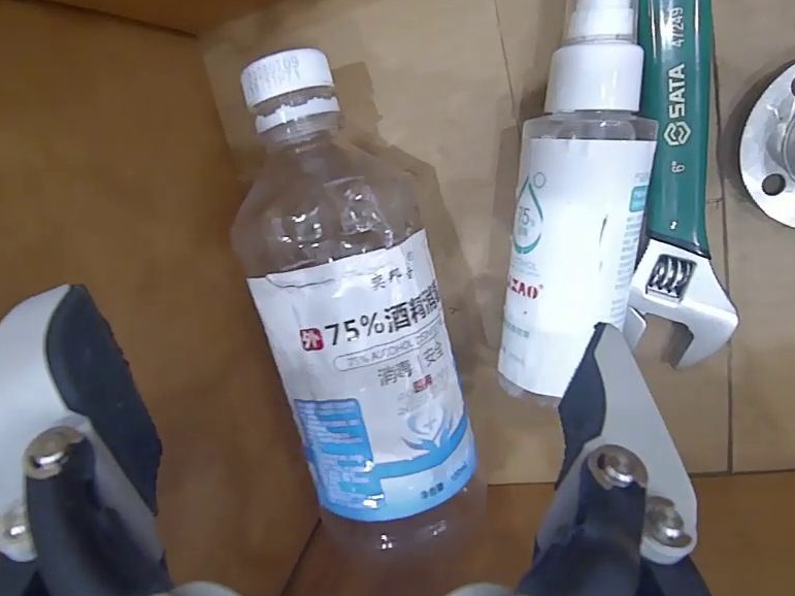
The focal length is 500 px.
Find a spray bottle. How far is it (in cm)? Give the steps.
Position in the image: (586, 158)
Endpoints: (521, 166), (649, 180)
Size in the image = √((649 - 521)² + (180 - 166)²) = 129 px
Actual size ≈ 3.8 cm
Depth = focal length × actual size / size in the image = 500 × 3.8 / 129 = 14.7 cm
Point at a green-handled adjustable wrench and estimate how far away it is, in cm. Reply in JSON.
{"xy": [677, 287], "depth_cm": 16.4}
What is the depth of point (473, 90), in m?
0.178
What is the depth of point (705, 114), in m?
0.147
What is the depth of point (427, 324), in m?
0.168
